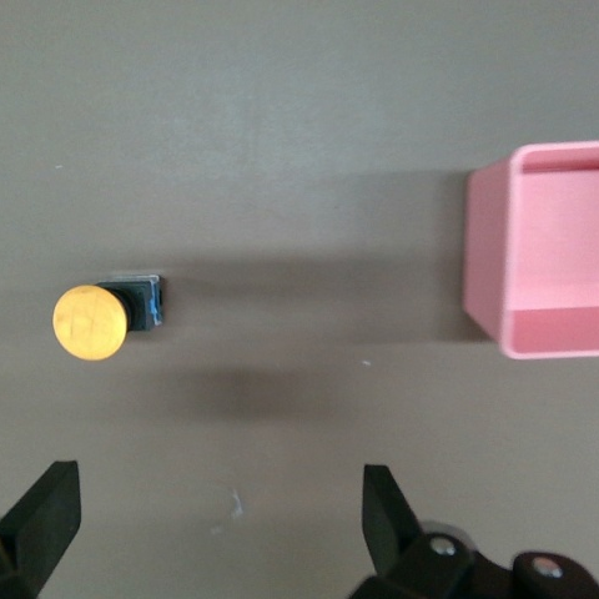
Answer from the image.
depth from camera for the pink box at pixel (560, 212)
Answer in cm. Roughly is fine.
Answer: 30
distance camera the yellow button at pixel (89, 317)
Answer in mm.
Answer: 243
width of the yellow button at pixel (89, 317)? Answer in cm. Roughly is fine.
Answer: 4
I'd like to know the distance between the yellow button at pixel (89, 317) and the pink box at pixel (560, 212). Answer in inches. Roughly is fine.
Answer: 11
